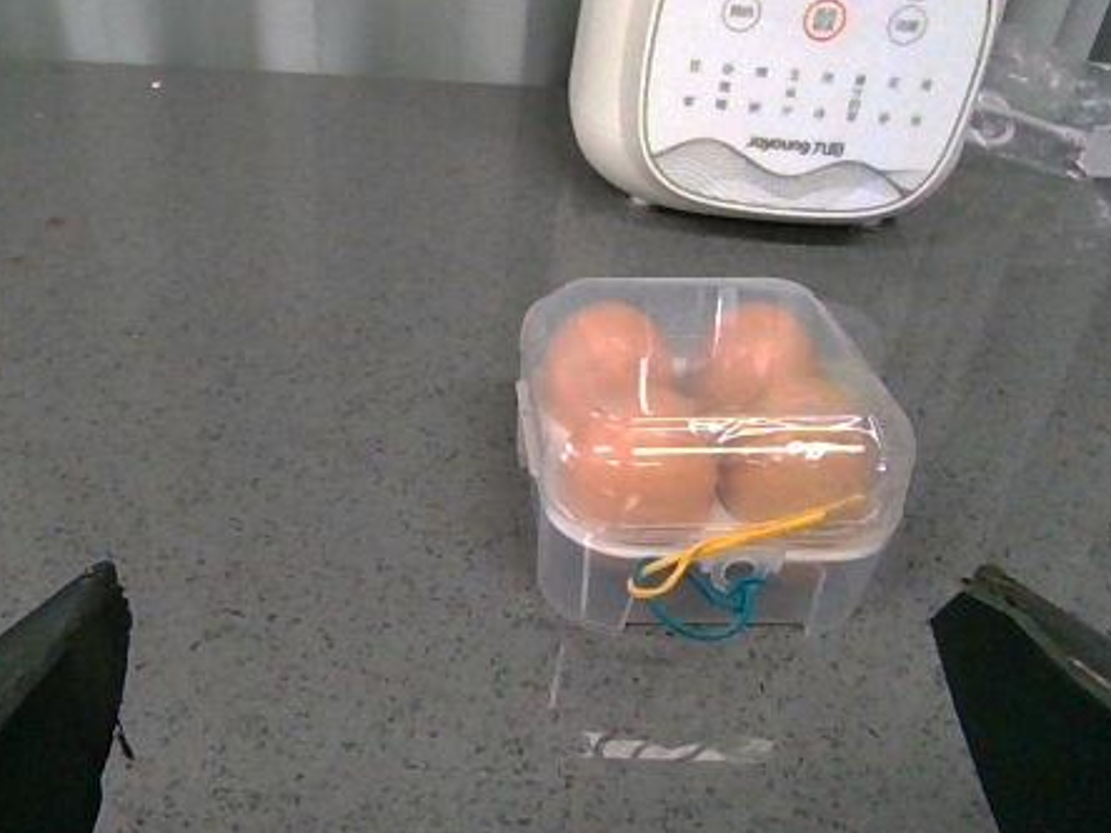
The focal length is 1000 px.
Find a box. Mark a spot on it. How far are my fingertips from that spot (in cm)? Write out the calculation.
Where the fingertips would meet: at (532, 604), depth ≈ 10.2 cm
Box: at (699, 413), depth ≈ 27.0 cm
Ahead = object depth − fingertip depth = 27.0 − 10.2 = 16.8 cm
Right of the fingertips ≈ 6.0 cm
Down from the fingertips ≈ -1.6 cm
Total distance = √(ahead² + right² + down²) = √(16.8² + 6.0² + (-1.6)²) = 17.9 cm
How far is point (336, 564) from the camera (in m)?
0.301
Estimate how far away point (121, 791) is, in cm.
23.2
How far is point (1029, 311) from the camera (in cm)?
47.2
